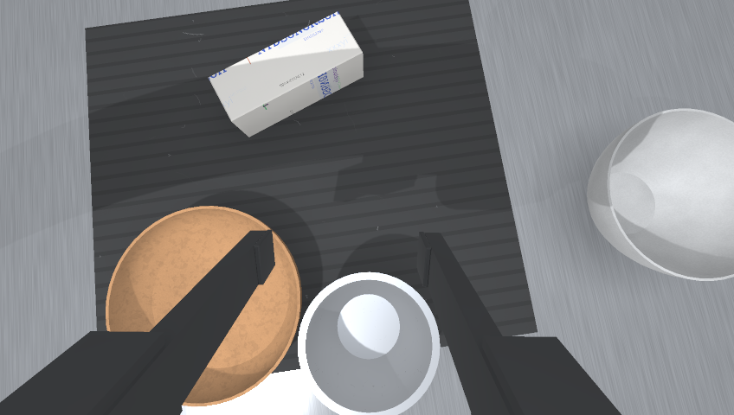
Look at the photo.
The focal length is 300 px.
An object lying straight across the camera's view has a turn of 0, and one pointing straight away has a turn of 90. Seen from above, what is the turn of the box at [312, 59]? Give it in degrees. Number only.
29
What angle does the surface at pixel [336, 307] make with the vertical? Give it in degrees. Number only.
31
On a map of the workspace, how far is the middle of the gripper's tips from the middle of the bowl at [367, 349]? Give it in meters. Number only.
0.057
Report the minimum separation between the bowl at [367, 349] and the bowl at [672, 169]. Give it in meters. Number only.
0.118
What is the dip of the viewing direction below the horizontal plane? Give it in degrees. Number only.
83
